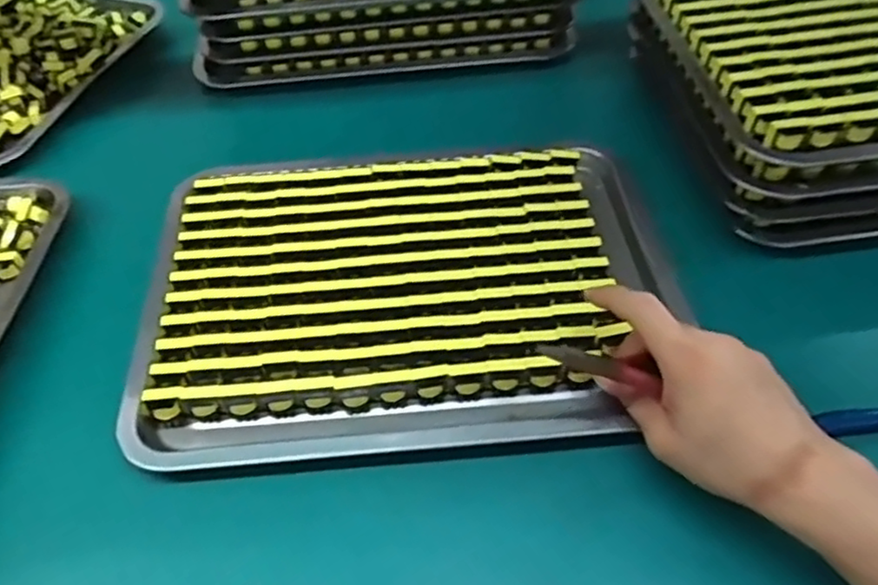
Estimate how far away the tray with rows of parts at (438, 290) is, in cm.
49.5
